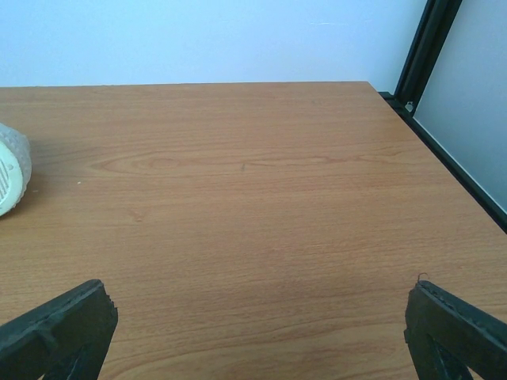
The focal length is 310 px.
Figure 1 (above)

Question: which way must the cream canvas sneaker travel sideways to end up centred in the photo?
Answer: right

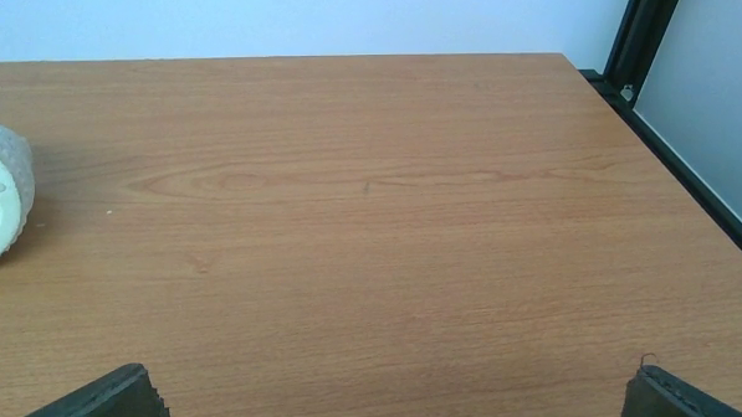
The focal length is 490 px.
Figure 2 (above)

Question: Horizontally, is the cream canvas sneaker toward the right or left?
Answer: left

